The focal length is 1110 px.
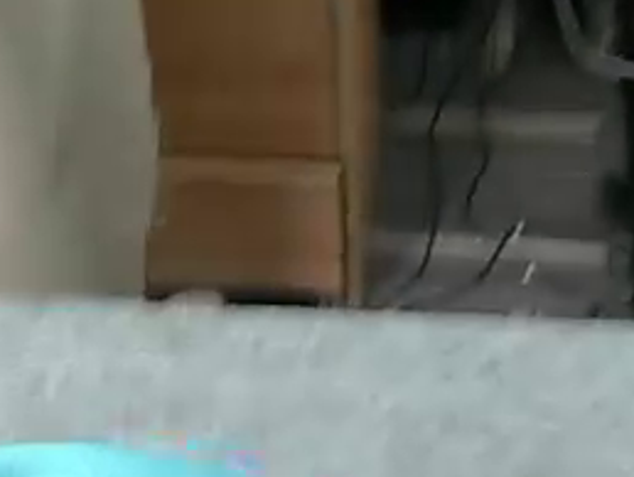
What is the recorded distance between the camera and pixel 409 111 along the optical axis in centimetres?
134.5

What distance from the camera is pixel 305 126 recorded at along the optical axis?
0.995 m

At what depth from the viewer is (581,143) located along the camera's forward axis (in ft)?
4.220

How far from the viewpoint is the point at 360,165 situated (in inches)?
42.58

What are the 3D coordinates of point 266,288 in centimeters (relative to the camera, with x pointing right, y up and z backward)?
(-5.1, -5.1, -113.6)

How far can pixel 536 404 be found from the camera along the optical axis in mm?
339

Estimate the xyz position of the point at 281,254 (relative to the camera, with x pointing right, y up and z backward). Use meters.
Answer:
(-0.035, -0.016, -1.109)

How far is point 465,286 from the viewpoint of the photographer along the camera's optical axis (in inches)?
46.18

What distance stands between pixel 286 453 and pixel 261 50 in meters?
0.646

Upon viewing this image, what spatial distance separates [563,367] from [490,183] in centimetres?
93.0

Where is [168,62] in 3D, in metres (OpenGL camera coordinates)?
(-0.126, 0.148, -0.969)

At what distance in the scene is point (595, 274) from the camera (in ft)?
3.828

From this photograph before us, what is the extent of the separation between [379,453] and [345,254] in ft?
2.524

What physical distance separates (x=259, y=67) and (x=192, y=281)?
11.31 inches

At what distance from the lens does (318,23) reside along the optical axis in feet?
2.998

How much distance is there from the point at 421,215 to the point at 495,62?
0.251 m

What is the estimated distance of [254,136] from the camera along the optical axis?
1011mm

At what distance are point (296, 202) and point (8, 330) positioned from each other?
683 mm
